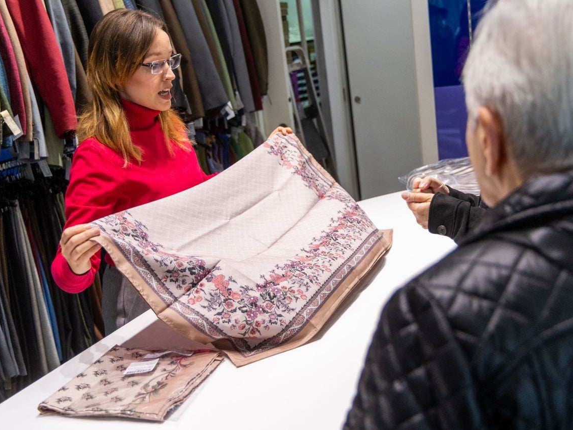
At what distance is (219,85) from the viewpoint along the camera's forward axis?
3.51 metres

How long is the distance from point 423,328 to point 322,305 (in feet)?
2.72

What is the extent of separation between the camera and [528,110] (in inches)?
22.2

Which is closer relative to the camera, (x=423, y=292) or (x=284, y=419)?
(x=423, y=292)

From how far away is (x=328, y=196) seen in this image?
6.12 ft

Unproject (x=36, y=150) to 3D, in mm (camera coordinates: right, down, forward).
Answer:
(-1105, -284, 2514)

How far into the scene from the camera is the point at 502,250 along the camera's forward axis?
57 cm

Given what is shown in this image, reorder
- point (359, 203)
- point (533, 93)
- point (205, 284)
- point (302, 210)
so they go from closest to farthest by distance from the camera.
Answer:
point (533, 93) < point (205, 284) < point (302, 210) < point (359, 203)

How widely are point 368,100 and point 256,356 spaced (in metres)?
4.03

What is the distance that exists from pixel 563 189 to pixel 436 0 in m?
3.36

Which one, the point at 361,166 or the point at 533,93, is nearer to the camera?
the point at 533,93

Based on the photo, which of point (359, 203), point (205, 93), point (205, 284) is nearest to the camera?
point (205, 284)

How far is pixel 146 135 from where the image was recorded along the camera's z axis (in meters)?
1.95

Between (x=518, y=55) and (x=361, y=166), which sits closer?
(x=518, y=55)

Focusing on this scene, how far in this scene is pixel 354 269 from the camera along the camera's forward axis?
5.07ft

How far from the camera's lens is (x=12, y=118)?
235cm

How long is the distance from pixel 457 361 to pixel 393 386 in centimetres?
8

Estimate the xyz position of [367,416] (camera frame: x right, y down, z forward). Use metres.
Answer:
(0.09, 0.22, 0.63)

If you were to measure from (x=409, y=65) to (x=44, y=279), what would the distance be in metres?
3.29

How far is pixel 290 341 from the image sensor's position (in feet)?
4.31

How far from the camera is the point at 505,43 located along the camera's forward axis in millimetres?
579

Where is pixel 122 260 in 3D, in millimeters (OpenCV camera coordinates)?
(-376, 105, 1301)

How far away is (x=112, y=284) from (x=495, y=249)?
1.36 metres
